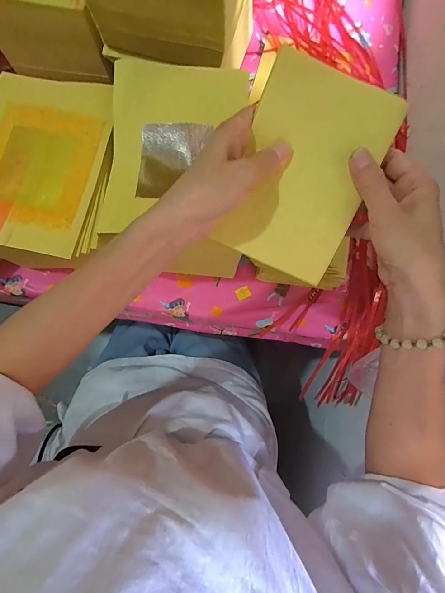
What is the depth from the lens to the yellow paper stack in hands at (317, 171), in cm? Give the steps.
Opposite edges: (345, 75), (260, 263)
Real size across the view ≈ 17.6 cm
Size in pixels = √((345 − 260)² + (263 − 75)²) = 206 px
Focal length ≈ 320 px
Distance from the camera = focal length × real size ÷ size in pixels = 320 × 17.6 ÷ 206 = 27.3 cm
